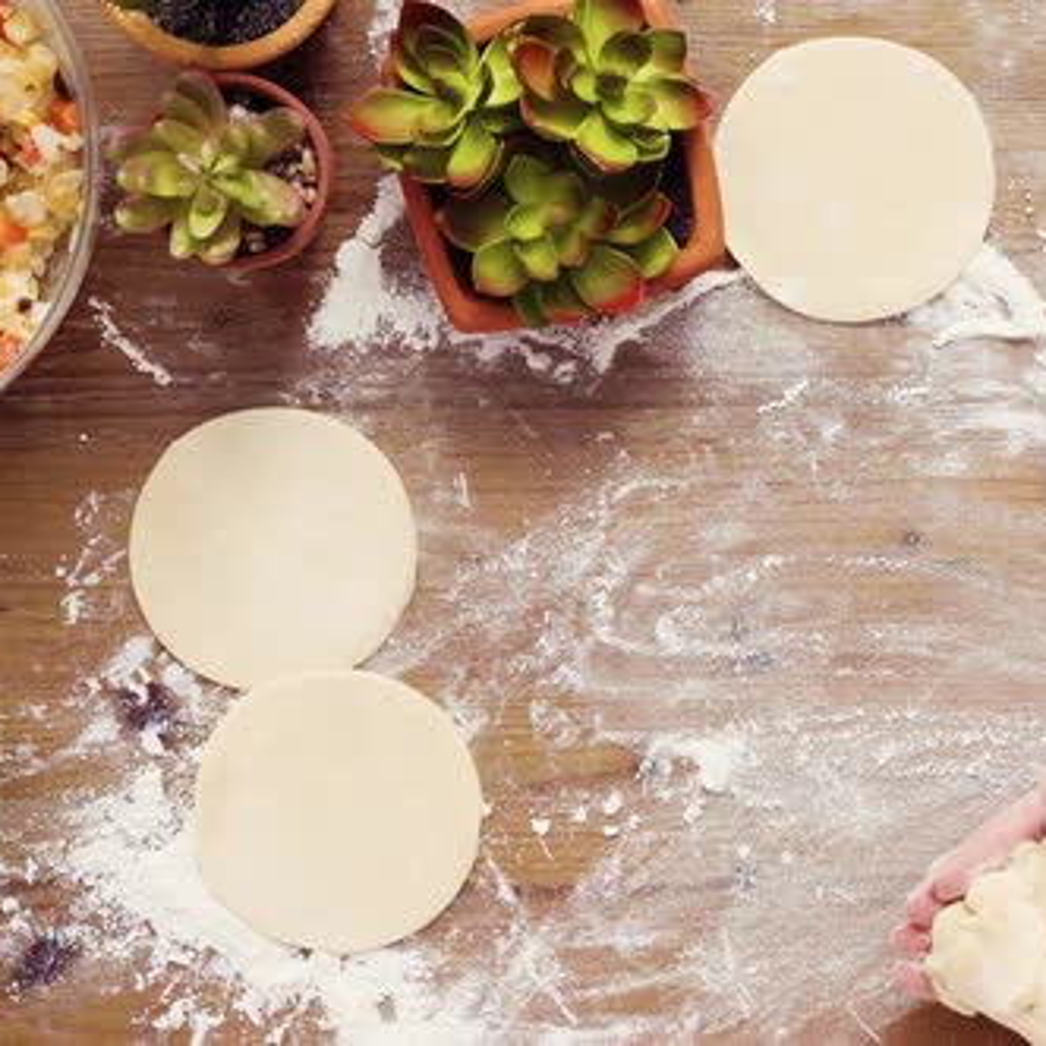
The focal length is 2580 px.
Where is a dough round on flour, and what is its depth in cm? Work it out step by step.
Pixel: (335, 811)
Edges: (196, 817), (480, 808)
Apparent span = sqrt((480 - 196)**2 + (817 - 808)**2) = 284 px
Physical span ~ 11.8 cm
Depth = focal length * physical span / apparent span = 2580 * 11.8 / 284 = 107.2 cm
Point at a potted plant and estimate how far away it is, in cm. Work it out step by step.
Pixel: (225, 171)
Edges: (114, 159), (329, 178)
Apparent span = sqrt((329 - 114)**2 + (178 - 159)**2) = 216 px
Physical span ~ 8.3 cm
Depth = focal length * physical span / apparent span = 2580 * 8.3 / 216 = 99.1 cm
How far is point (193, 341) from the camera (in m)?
1.082
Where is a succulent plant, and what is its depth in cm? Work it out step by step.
Pixel: (565, 241)
Edges: (442, 231), (678, 247)
Apparent span = sqrt((678 - 442)**2 + (247 - 231)**2) = 237 px
Physical span ~ 9.1 cm
Depth = focal length * physical span / apparent span = 2580 * 9.1 / 237 = 99.1 cm
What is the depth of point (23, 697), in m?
1.086
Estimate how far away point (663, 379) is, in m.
1.089
